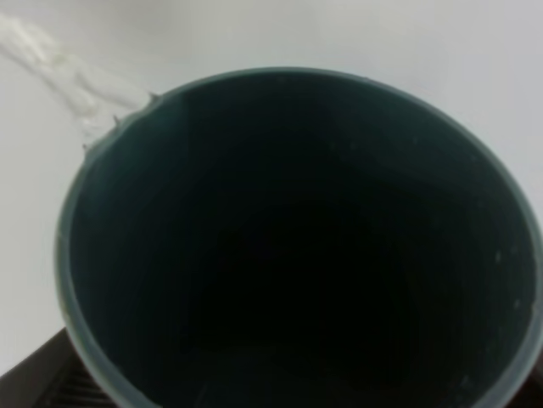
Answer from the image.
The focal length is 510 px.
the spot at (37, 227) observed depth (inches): 9.3
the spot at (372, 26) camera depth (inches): 10.3
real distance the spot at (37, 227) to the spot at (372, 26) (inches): 7.5
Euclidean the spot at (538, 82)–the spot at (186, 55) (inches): 7.0
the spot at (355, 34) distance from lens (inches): 10.2
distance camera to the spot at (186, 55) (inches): 10.0
